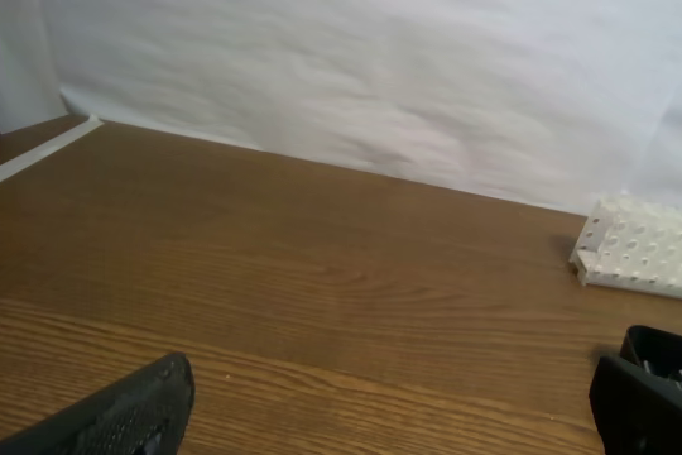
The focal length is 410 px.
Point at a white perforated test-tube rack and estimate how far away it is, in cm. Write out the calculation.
Position in the image: (654, 248)
Edges: (663, 294), (676, 209)
Apparent size = sqrt((676 - 663)^2 + (294 - 209)^2) = 86 px
Real size ≈ 9.7 cm
Depth = focal length * real size / apparent size = 410 * 9.7 / 86 = 46.2 cm
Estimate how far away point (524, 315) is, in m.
0.40
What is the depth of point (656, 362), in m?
0.35
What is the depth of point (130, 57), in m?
0.61
